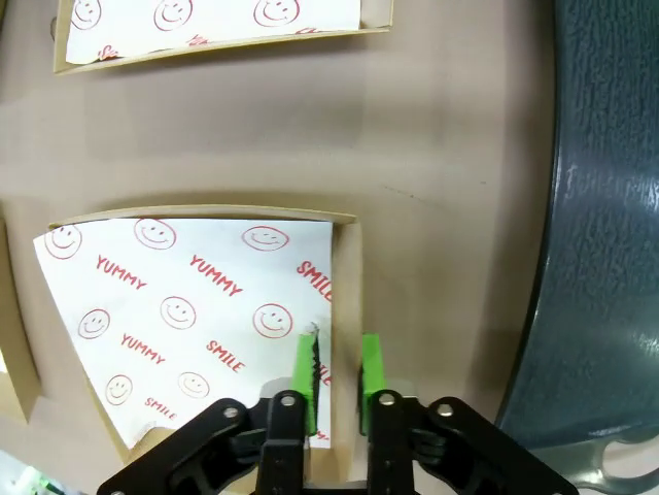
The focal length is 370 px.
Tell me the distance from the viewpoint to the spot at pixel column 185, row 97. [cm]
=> around 13.8 cm
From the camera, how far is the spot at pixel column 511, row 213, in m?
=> around 0.144 m
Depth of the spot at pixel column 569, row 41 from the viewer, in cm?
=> around 11.3 cm
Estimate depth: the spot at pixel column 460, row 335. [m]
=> around 0.161 m
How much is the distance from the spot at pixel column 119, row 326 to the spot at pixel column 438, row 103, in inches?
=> around 6.6 in
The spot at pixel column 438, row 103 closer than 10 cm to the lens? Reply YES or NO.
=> NO
